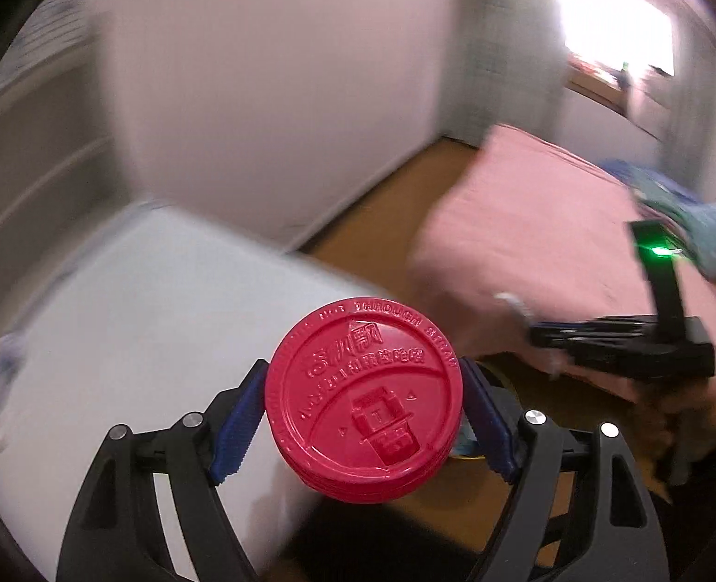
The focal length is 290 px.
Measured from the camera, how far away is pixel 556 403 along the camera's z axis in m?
0.748

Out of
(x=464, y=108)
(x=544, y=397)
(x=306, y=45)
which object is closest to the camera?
(x=306, y=45)

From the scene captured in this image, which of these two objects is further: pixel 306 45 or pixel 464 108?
pixel 464 108

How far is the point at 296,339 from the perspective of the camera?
0.101 metres

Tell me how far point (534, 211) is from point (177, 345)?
39.35 inches

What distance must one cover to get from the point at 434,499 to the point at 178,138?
1090 millimetres

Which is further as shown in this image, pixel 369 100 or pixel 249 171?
pixel 369 100

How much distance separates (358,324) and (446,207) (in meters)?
0.700

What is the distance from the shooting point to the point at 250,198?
2.581 ft

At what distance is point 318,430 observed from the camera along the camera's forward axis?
0.083 m

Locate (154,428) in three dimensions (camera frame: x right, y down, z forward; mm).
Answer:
(-135, 92, 137)

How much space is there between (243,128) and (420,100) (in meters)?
1.448

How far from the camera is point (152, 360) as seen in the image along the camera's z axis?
6.73 inches

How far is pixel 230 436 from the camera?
0.228 feet

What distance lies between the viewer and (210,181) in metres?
0.632

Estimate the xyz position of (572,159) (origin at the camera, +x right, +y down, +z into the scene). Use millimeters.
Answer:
(1437, -873, 1346)

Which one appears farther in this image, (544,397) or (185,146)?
(544,397)

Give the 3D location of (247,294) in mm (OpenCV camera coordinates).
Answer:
(-90, 3, 220)

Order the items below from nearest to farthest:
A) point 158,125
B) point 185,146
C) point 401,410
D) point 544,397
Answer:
point 401,410, point 158,125, point 185,146, point 544,397

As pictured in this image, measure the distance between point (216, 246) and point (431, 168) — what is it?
1977 mm

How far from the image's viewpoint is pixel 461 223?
26.58 inches

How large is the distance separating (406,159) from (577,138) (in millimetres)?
1714

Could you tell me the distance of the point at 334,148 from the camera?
1054mm
